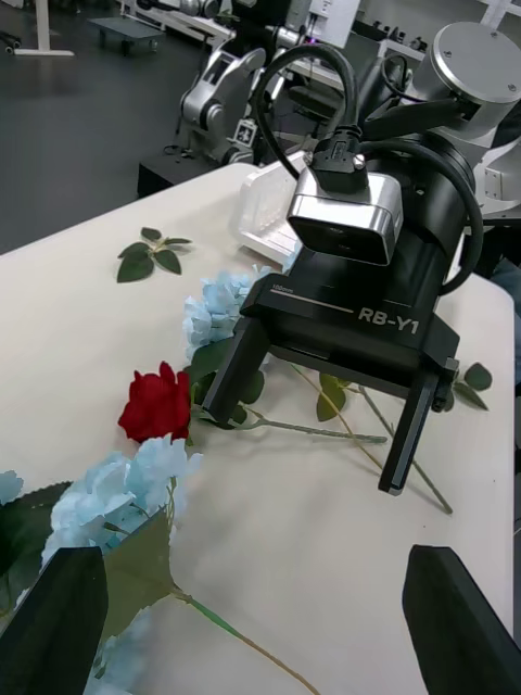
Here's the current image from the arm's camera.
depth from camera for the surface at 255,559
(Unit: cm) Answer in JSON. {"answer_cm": 37.9}
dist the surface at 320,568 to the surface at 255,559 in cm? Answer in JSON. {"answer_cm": 6.2}
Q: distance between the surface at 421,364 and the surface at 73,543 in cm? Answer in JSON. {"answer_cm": 21.7}
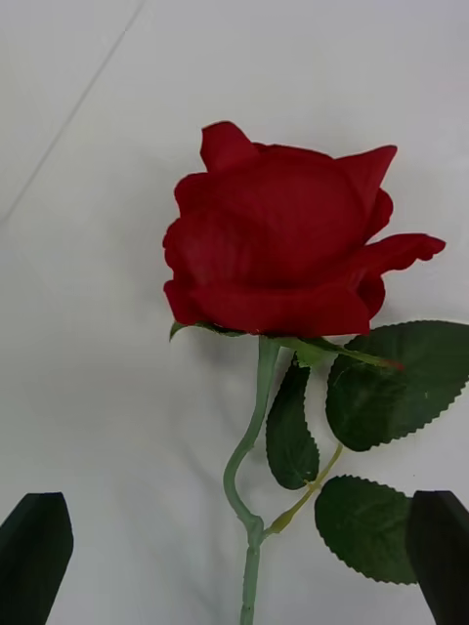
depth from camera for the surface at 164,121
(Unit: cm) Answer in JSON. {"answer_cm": 16.1}
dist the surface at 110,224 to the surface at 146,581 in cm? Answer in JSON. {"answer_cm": 17.0}
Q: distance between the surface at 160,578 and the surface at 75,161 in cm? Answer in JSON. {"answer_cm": 19.8}
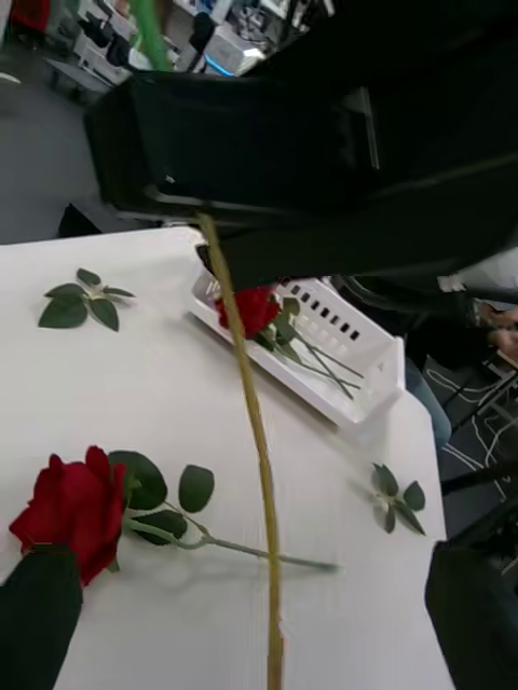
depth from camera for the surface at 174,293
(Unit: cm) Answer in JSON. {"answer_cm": 71.8}
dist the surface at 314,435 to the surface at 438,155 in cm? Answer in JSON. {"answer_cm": 55.5}
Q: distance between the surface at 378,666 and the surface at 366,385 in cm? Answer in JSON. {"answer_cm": 45.7}
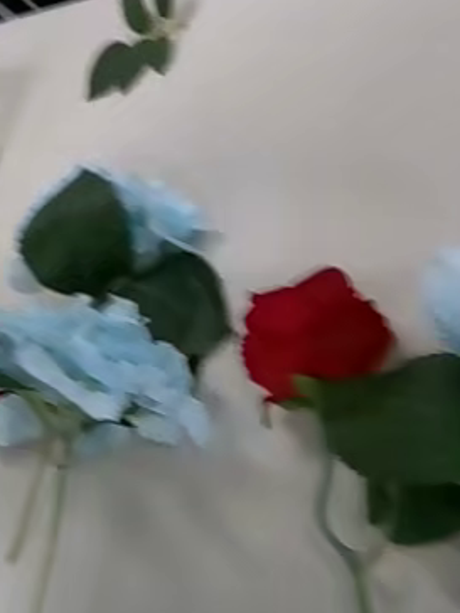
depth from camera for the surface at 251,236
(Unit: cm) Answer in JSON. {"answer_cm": 46.7}
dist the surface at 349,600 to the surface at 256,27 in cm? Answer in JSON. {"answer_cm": 42.7}
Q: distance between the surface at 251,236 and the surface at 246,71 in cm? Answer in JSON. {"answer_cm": 15.5}
